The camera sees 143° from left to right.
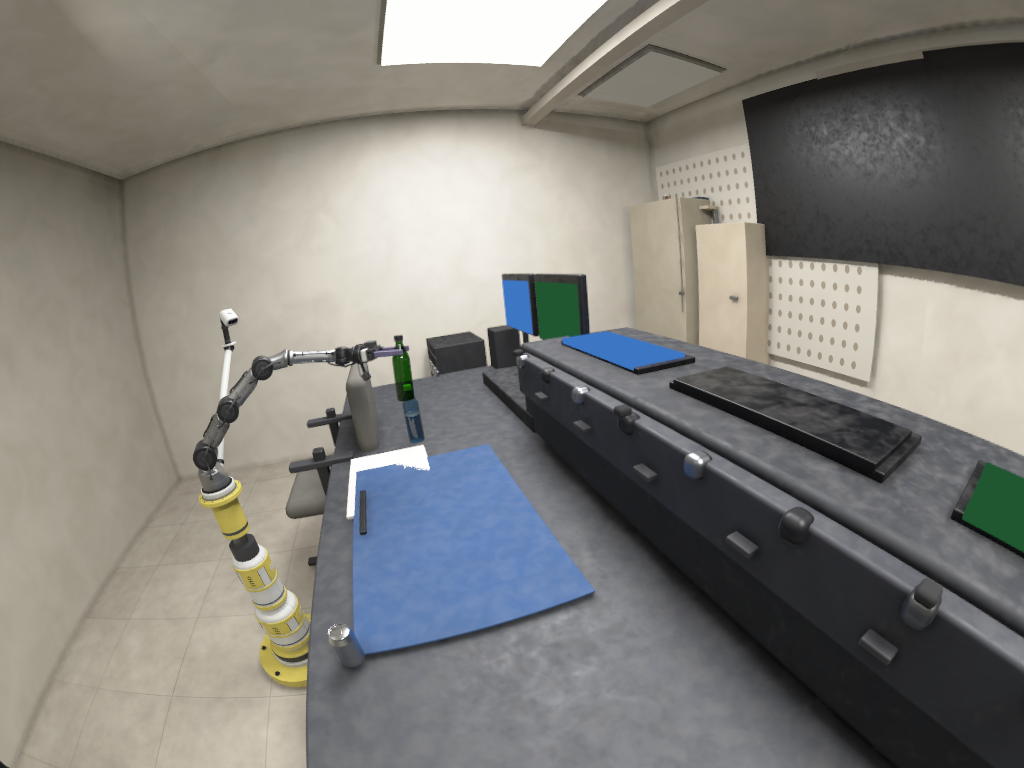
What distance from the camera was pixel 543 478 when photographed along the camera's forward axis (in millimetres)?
1382

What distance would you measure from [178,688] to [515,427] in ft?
6.863

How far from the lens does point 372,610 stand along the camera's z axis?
817 millimetres

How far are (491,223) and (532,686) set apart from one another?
11.422 ft

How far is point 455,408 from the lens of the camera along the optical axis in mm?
2148

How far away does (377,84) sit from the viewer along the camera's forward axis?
2305mm

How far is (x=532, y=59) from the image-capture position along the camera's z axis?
85.38 inches

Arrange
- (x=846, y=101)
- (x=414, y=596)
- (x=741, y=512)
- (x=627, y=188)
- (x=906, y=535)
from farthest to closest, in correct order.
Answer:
(x=627, y=188) → (x=846, y=101) → (x=414, y=596) → (x=741, y=512) → (x=906, y=535)

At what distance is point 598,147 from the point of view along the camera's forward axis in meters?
3.573

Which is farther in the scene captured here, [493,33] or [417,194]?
[417,194]

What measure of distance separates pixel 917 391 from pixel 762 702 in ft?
8.189

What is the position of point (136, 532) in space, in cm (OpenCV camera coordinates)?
(-295.9, 117.0, 211.8)

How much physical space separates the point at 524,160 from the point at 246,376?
3184mm

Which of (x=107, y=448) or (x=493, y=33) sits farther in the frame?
(x=107, y=448)

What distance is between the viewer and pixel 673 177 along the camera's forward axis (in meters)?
3.460

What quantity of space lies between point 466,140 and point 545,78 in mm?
934

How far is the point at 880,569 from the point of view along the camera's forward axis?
0.332 m

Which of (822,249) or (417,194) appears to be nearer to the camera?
(822,249)

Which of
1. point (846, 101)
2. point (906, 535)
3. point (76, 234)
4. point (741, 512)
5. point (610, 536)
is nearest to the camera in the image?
point (906, 535)

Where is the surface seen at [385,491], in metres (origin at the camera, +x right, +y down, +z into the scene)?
(-0.440, 0.374, 1.349)

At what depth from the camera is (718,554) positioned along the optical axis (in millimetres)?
719

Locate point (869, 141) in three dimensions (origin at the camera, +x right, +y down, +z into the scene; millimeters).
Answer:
(2211, -1499, 1524)

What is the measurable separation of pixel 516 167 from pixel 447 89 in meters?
1.006
